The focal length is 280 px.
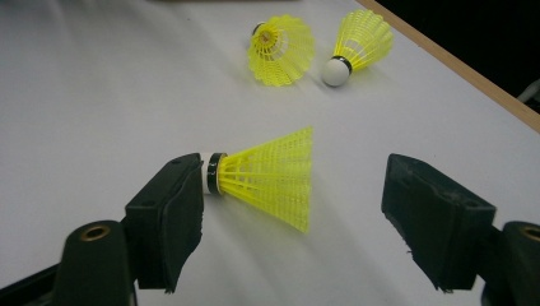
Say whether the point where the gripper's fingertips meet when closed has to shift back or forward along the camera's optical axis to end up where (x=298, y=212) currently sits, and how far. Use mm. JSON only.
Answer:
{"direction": "forward", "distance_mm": 42}

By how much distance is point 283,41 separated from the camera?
26.2cm

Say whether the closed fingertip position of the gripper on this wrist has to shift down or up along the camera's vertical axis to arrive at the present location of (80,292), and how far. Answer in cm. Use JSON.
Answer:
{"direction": "down", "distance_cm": 1.7}

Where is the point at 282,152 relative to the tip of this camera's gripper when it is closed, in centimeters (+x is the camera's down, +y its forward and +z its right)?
(-0.7, 4.5, -0.2)

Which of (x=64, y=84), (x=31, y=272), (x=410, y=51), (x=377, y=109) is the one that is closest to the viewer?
(x=31, y=272)

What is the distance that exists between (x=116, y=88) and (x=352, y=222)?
0.213 m

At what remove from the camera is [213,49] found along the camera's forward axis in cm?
29.0

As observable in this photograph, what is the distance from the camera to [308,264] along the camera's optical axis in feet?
0.556

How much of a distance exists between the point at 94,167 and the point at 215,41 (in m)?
0.186

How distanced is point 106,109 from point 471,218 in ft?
0.763

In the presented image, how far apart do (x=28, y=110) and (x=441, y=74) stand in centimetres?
43.4

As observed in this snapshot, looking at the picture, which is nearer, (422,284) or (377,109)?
(422,284)

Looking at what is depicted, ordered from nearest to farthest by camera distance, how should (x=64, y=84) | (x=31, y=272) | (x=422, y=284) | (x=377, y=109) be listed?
(x=31, y=272)
(x=422, y=284)
(x=64, y=84)
(x=377, y=109)

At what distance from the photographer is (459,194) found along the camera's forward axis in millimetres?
71

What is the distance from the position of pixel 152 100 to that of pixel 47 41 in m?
0.117

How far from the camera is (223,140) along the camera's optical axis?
0.216m

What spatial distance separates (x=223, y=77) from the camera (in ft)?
0.865

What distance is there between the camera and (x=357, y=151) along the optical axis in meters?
0.239

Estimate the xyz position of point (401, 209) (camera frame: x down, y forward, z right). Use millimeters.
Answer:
(18, 88, 42)

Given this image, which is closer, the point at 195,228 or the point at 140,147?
the point at 195,228

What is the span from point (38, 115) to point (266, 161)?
17.0cm

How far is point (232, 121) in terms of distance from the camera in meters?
0.230

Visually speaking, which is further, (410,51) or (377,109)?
(410,51)

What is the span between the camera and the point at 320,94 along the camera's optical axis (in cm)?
27.8

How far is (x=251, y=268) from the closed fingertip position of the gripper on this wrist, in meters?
0.080

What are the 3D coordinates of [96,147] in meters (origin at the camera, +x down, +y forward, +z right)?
(-0.004, 0.189, -0.119)

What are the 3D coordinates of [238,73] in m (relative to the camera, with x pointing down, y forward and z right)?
(-0.078, 0.272, -0.030)
